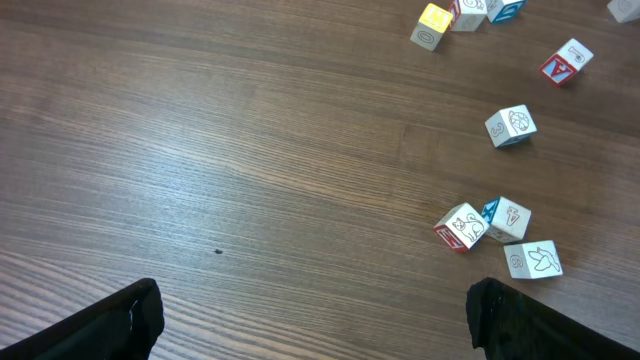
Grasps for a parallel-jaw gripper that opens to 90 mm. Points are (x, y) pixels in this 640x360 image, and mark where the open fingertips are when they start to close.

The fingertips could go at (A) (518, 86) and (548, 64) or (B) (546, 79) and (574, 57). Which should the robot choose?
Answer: B

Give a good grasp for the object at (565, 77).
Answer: [[537, 51], [581, 80]]

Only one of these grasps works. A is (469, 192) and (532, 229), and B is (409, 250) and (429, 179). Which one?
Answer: A

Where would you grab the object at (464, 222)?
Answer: [[455, 193], [480, 251]]

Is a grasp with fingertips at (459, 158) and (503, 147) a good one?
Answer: No

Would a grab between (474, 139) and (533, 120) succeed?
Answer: Yes

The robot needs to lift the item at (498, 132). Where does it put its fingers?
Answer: [[488, 101], [519, 162]]

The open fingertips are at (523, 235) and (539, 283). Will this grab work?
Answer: Yes

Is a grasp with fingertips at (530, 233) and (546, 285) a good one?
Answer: Yes

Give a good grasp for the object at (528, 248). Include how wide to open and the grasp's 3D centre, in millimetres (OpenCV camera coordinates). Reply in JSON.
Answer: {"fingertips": [[515, 300], [534, 223]], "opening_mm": 77, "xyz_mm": [193, 75, 302]}

